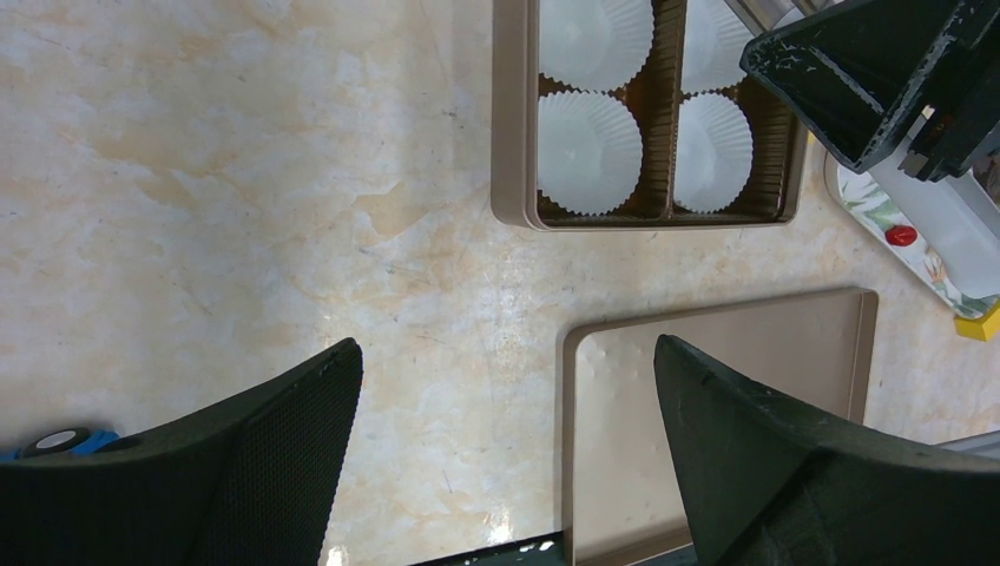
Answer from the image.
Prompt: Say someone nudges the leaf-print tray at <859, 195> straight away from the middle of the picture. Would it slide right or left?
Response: right

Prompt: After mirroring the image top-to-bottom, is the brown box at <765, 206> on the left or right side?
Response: right

